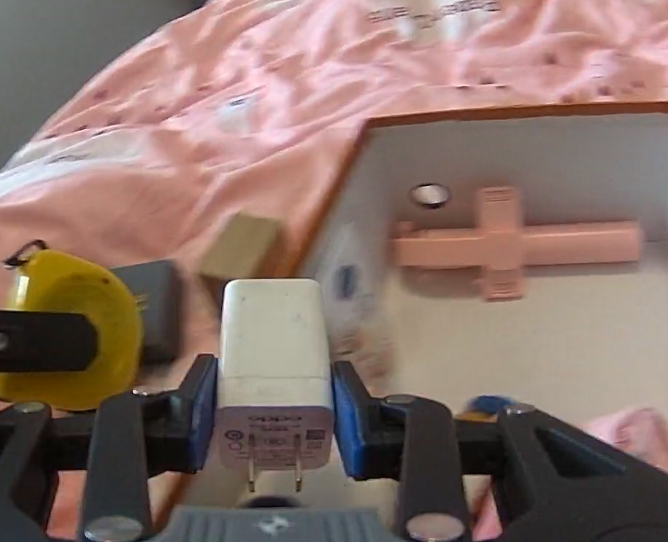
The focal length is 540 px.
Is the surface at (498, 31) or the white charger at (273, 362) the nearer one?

the white charger at (273, 362)

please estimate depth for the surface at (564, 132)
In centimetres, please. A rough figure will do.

about 32 cm

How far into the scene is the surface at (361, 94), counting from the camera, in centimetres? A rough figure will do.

about 55 cm

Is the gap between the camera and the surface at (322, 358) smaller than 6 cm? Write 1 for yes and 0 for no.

0

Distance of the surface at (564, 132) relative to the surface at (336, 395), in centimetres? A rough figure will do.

about 27 cm

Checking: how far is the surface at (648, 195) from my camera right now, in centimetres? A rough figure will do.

about 33 cm

